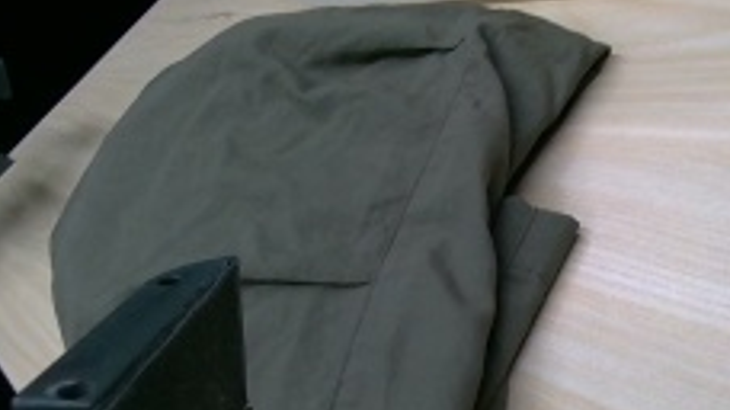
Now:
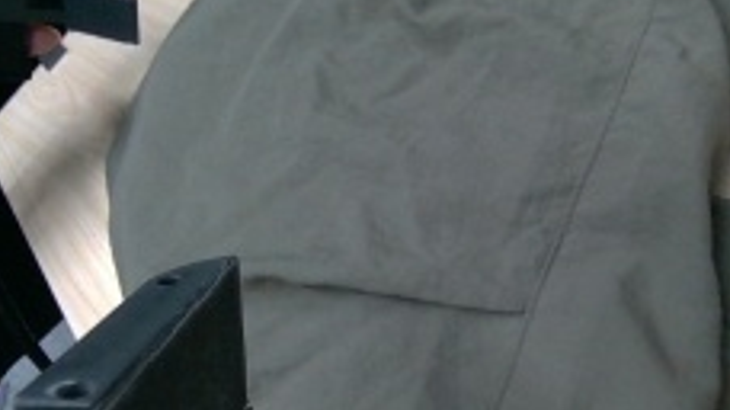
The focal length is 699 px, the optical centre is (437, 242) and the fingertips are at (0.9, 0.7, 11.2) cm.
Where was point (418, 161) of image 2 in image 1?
[298, 191]
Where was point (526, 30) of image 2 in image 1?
[377, 98]
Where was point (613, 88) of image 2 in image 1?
[433, 131]
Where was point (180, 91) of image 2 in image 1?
[120, 166]
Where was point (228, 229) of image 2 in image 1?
[155, 258]
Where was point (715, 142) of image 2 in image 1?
[495, 157]
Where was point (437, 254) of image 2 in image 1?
[309, 250]
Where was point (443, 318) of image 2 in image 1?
[313, 294]
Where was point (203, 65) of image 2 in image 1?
[139, 144]
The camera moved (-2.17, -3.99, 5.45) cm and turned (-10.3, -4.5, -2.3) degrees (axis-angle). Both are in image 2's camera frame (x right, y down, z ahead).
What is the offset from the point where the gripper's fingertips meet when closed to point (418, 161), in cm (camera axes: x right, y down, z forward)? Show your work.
Match in image 1: (298, 191)
Lens distortion: small
With the camera's turn undone = (298, 191) rotated by (10.3, 4.5, 2.3) degrees = (356, 58)
Shift in y = 58 - 161 = -103 px
Pixels from centre = 58 - 242 = -184 px
Depth = (focal length * move down - pixels from centre * move ahead) / shift = (699 * (-3.99) - (-184) * 5.45) / (-103) = (-2789.01 - (-1002.8)) / (-103) = -1786.21 / (-103) = 17.3 cm
Right of the camera = (x - centre x) * depth / focal length = (418 - 437) * 17.3 / 699 = -0.5 cm
Down from the camera = (y - centre y) * depth / focal length = (161 - 242) * 17.3 / 699 = -2.0 cm
Offset = (right, down, depth) - fingertips = (-0.5, -2.0, 17.3) - (0.9, 0.7, 11.2) = (-1.4, -2.7, 6.1) cm
Would closing now pinch that exact spot? no
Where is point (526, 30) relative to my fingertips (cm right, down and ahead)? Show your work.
Match in image 1: (377, 98)
Lens distortion: small
With the camera's turn undone = (377, 98) rotated by (10.3, 4.5, 2.3) degrees = (439, -40)
Shift in x = 439 - 526 = -87 px
Pixels from centre = 439 - 437 = 2 px
Depth = (focal length * move right - pixels from centre * move ahead) / shift = (699 * (-2.17) - 2 * 5.45) / (-87) = (-1516.83 - 10.9) / (-87) = -1527.73 / (-87) = 17.6 cm
Right of the camera = (x - centre x) * depth / focal length = (526 - 437) * 17.6 / 699 = 2.2 cm
Down from the camera = (y - centre y) * depth / focal length = (30 - 242) * 17.6 / 699 = -5.3 cm
Offset = (right, down, depth) - fingertips = (2.2, -5.3, 17.6) - (0.9, 0.7, 11.2) = (1.3, -6.0, 6.4) cm
Would closing now pinch that exact spot? no
